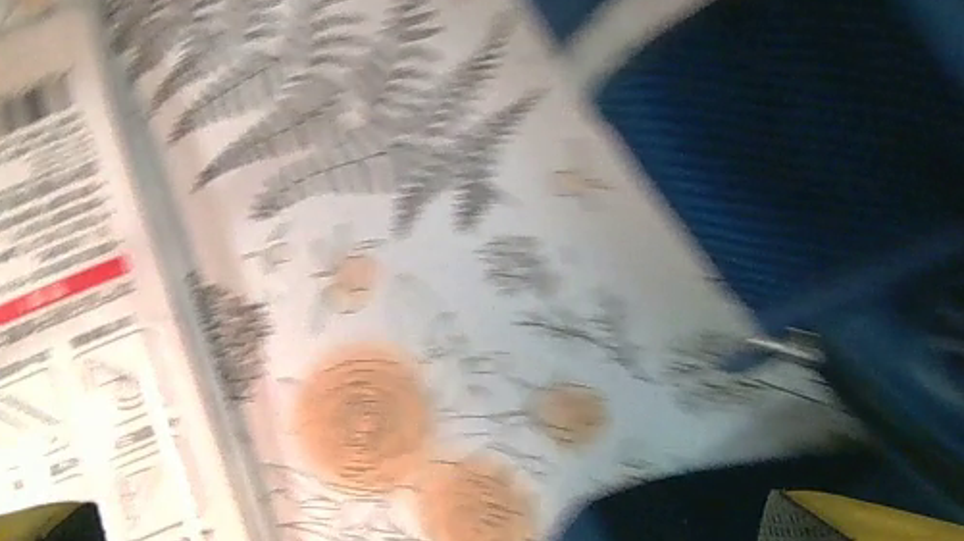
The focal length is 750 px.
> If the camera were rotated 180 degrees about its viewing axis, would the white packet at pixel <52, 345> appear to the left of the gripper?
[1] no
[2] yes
1
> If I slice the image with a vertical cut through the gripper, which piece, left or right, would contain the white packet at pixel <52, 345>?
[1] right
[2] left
2
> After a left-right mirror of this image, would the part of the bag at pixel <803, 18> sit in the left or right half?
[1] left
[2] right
1
